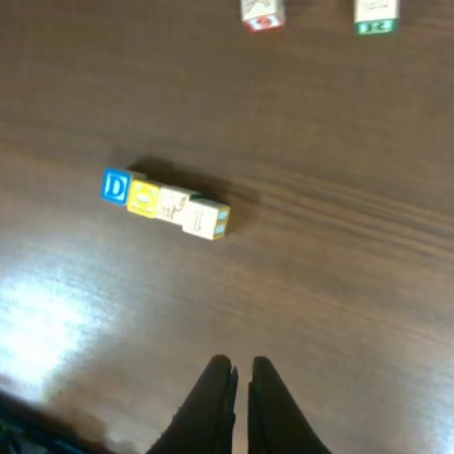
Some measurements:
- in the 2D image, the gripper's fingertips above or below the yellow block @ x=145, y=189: below
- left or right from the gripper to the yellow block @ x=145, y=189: left
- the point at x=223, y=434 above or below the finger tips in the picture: below
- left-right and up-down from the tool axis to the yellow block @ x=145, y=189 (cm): 9.0 left and 5.8 down
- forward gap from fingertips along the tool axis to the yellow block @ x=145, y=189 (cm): 29.3
